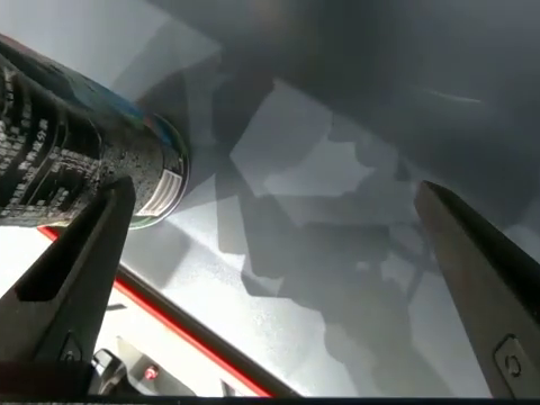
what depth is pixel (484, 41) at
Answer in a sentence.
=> I'd estimate 222 mm.
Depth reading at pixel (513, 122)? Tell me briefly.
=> Looks like 215 mm.
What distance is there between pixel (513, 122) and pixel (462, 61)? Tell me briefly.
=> Straight line: 45 mm.
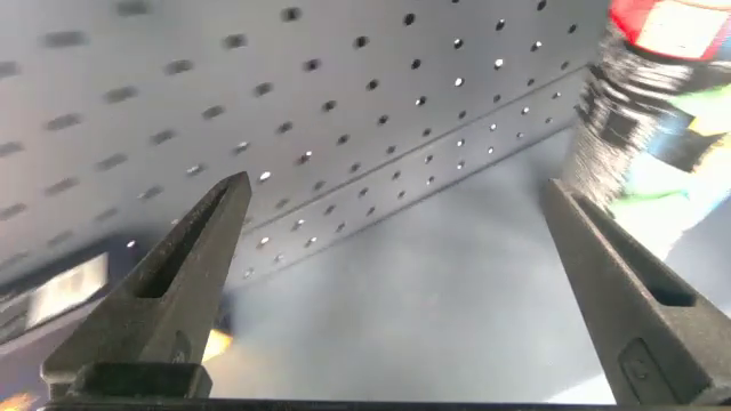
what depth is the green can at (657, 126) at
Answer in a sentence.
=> I'd estimate 142 mm.
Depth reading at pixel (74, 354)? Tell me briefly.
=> Looks like 67 mm.
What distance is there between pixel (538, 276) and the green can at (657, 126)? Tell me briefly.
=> Straight line: 123 mm.
